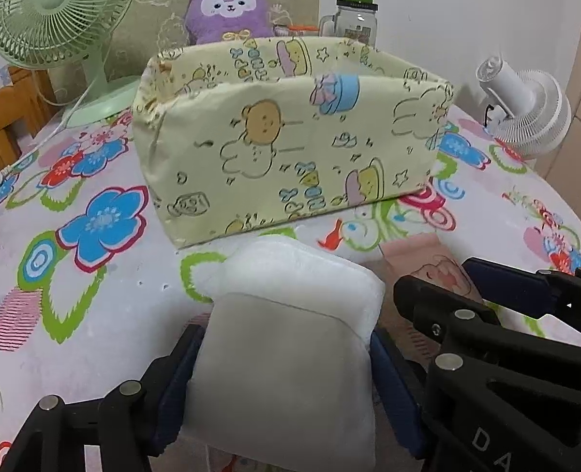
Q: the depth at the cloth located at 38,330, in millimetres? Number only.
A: 135
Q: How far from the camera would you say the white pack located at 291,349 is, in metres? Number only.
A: 0.093
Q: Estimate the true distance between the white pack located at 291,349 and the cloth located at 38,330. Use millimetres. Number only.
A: 171
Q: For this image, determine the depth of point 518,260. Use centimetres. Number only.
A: 18.4
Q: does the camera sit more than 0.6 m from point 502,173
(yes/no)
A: no
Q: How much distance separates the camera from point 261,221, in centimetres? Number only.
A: 18.7
